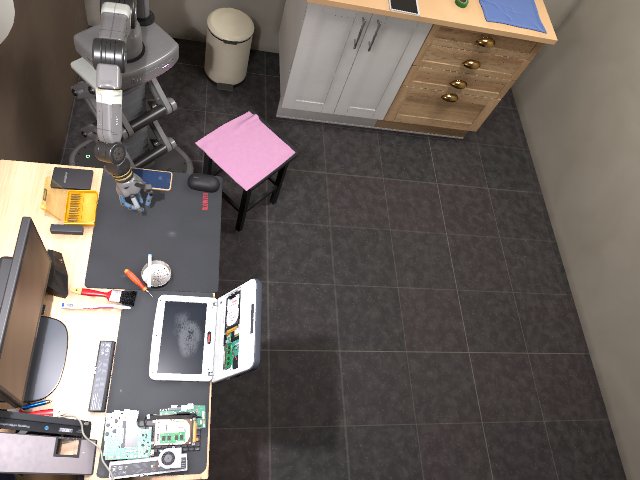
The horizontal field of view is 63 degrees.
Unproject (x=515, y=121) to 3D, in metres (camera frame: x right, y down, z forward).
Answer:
(1.318, -0.799, 3.552)

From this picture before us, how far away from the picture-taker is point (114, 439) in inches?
55.61

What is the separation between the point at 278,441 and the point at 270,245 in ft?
3.073

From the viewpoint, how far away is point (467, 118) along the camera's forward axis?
309.3cm

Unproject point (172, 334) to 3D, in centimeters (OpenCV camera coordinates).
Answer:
(-44.5, 28.5, 158.9)

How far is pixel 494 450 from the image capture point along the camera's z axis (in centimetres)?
245.8

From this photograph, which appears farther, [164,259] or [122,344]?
[164,259]

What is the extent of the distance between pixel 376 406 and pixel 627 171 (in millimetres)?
1723

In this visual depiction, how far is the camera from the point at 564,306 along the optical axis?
2939mm

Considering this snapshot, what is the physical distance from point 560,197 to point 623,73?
0.747 metres

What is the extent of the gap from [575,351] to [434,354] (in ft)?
2.713

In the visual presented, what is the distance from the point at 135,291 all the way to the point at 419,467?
1504 millimetres

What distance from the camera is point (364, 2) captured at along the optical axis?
91.29 inches

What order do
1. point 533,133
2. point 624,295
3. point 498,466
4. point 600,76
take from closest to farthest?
1. point 498,466
2. point 624,295
3. point 600,76
4. point 533,133

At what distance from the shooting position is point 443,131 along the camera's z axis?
327.9 cm

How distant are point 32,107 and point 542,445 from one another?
2.724m

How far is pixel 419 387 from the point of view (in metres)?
2.512

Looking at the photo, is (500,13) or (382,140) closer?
(500,13)

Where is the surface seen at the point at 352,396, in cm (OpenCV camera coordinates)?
(14.9, 71.7, 241.4)

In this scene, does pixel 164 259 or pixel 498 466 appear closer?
pixel 164 259

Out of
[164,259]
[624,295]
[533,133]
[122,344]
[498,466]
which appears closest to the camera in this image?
[122,344]

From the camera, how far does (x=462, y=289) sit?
111.32 inches

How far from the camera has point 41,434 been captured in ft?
4.471
